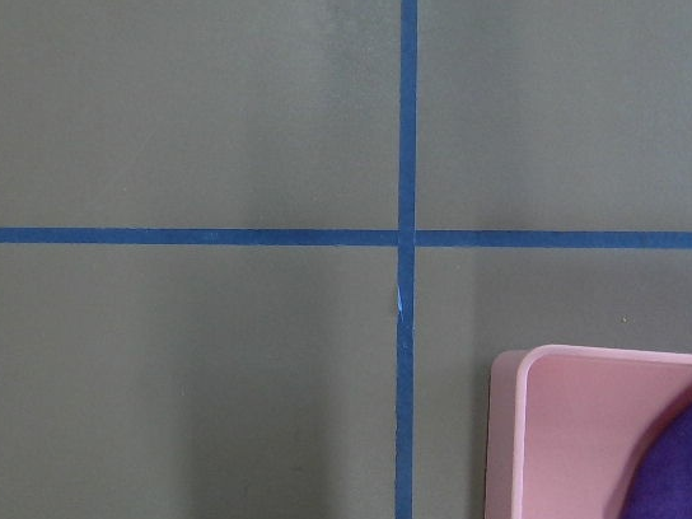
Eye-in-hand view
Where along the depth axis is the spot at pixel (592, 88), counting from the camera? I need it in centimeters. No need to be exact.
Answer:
The spot at pixel (592, 88) sits about 36 cm away.
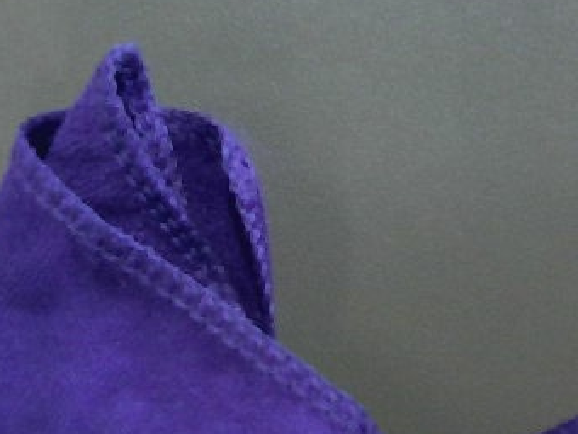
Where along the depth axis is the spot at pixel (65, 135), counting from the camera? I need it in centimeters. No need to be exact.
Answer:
The spot at pixel (65, 135) sits about 16 cm away.
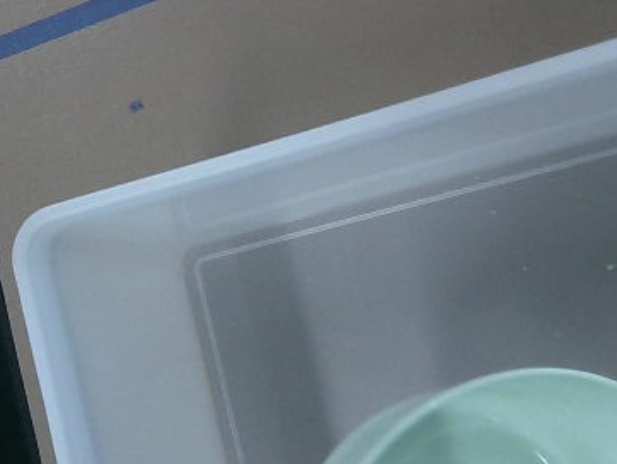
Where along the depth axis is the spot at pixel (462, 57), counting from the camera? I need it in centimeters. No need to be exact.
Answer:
The spot at pixel (462, 57) sits about 29 cm away.
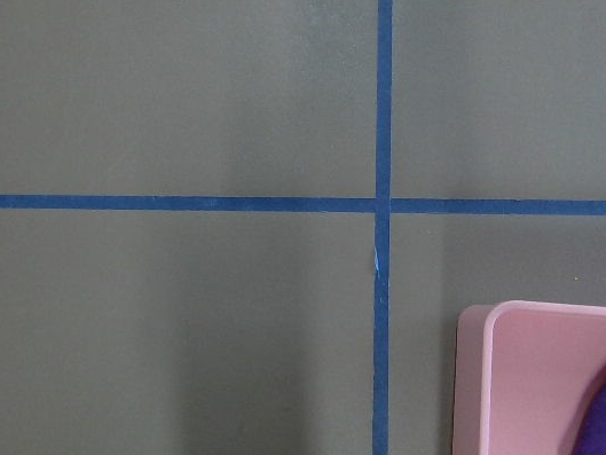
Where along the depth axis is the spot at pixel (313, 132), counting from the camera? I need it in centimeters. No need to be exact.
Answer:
The spot at pixel (313, 132) sits about 37 cm away.
